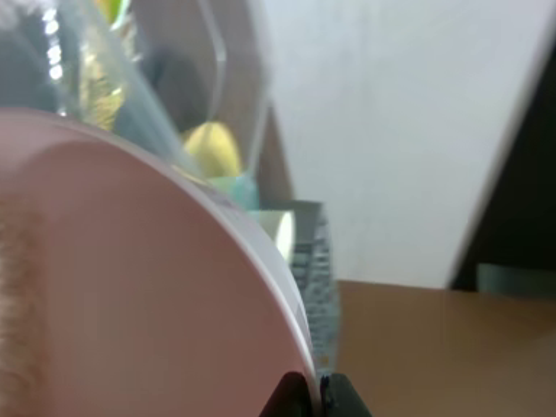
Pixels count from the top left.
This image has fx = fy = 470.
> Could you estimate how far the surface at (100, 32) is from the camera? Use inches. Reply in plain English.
In camera coordinates, the surface at (100, 32) has a depth of 5.5 inches.
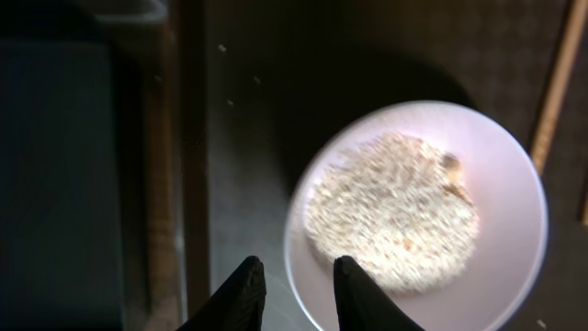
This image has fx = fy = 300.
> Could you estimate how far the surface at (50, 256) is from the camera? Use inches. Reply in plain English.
In camera coordinates, the surface at (50, 256) has a depth of 6.4 inches.
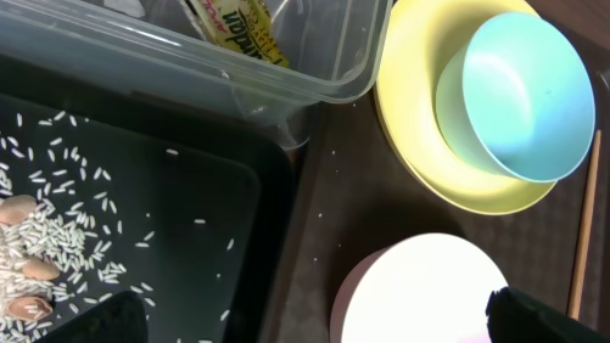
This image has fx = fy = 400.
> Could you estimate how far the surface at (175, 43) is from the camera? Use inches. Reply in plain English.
In camera coordinates, the surface at (175, 43) has a depth of 5.6 inches.
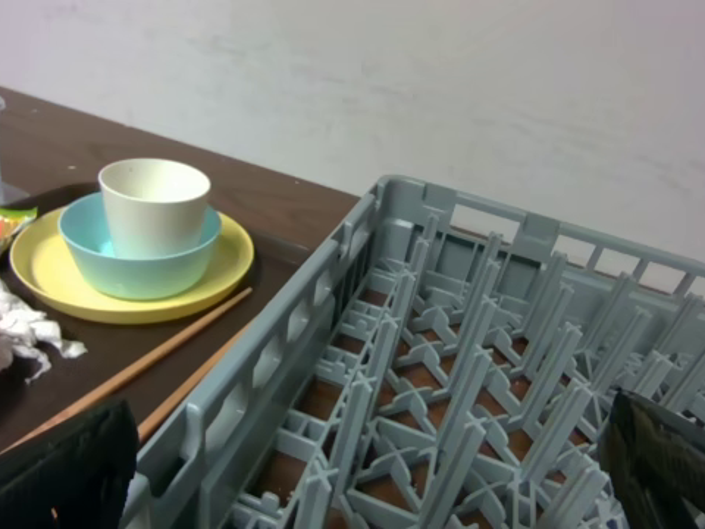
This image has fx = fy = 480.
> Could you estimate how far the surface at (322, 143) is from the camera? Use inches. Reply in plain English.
In camera coordinates, the surface at (322, 143) has a depth of 24.5 inches.
